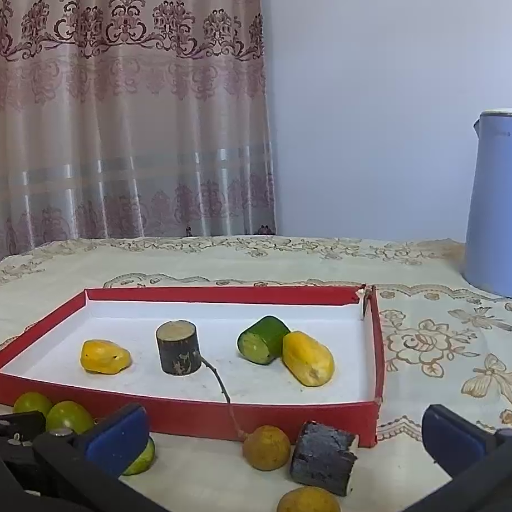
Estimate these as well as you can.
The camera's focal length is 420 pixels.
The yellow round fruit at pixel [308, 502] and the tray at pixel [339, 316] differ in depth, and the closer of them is the yellow round fruit.
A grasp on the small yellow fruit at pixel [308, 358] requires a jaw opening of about 3 cm.
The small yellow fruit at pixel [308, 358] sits 31 cm from the camera.
